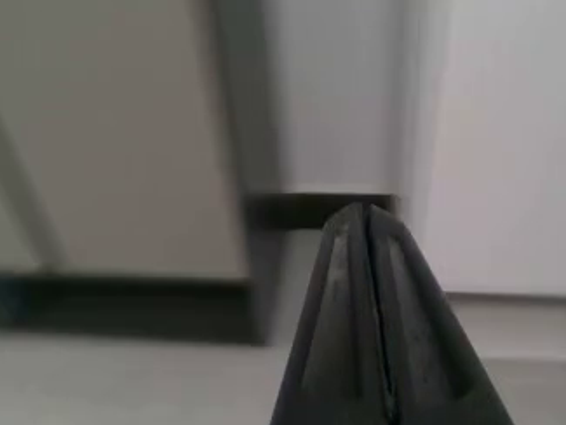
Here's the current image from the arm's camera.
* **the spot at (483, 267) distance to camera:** 58.2 cm
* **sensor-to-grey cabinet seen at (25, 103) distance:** 53.5 cm
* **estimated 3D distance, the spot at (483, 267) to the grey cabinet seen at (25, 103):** 47.1 cm
